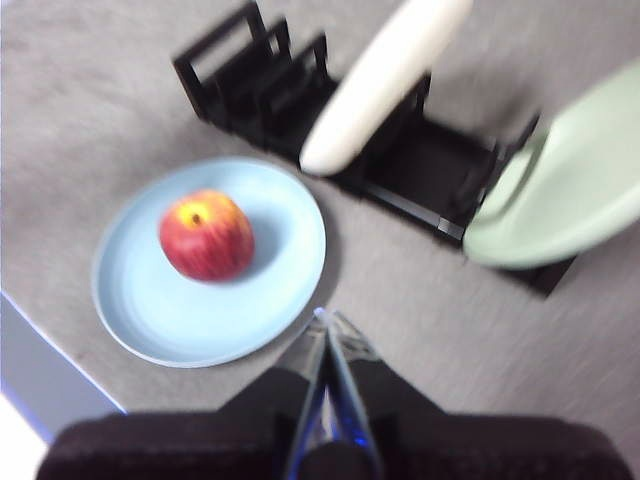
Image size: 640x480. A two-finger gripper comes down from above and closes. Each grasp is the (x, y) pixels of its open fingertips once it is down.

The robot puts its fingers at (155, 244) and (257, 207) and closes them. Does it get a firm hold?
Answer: Yes

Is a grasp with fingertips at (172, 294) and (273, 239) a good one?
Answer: No

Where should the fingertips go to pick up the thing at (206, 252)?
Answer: [[160, 270], [258, 213]]

